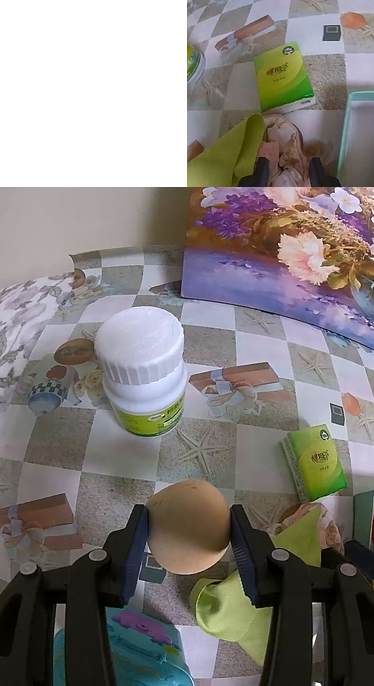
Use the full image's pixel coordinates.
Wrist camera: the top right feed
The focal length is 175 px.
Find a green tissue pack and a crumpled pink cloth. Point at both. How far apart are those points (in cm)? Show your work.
Green tissue pack: pixel (282, 75), depth: about 15.1 cm
Crumpled pink cloth: pixel (287, 140), depth: about 13.6 cm
Gap in the image plane: about 5.5 cm
Depth gap = 15.1 - 13.6 = 1.5 cm
Straight-line distance = sqrt(gap in the image plane^2 + depth gap^2) = sqrt(5.5^2 + 1.5^2) = 5.7 cm
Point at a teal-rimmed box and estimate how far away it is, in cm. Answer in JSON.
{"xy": [343, 132], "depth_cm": 11.3}
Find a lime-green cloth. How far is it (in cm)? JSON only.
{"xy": [221, 169], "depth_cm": 12.9}
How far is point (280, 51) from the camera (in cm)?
16.1
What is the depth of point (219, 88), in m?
0.20
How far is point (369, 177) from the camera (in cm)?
12.5
